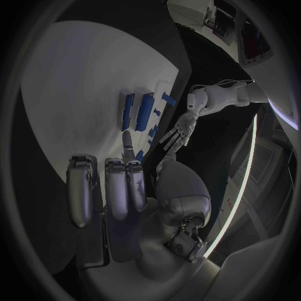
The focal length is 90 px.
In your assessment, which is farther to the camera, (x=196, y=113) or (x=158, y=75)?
(x=196, y=113)

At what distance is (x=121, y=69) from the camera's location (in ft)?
0.33

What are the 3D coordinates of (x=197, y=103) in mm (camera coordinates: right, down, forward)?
(249, -190, 364)

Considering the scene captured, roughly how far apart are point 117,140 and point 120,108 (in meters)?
0.07

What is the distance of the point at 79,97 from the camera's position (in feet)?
0.24

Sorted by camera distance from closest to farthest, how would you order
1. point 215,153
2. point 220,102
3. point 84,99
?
point 84,99, point 220,102, point 215,153

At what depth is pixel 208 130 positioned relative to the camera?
71.3 centimetres

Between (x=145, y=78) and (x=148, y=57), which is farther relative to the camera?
(x=145, y=78)

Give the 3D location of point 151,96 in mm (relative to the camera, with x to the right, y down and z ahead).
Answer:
(6, -85, 156)

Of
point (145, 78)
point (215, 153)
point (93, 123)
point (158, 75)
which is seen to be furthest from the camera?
point (215, 153)

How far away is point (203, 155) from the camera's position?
78.7 centimetres

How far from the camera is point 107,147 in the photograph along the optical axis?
17.2cm

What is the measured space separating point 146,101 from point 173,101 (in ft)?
0.41

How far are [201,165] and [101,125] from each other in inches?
38.59

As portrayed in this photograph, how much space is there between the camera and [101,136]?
14.0cm

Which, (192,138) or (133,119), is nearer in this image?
(133,119)

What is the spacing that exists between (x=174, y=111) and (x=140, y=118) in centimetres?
63.5

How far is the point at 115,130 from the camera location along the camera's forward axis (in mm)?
169

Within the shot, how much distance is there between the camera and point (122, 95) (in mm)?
130

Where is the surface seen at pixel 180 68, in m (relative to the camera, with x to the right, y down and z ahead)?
(0.146, -0.294, 0.295)

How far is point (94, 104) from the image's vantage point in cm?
9.6

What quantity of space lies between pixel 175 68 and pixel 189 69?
0.915ft

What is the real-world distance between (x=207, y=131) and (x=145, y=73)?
832mm
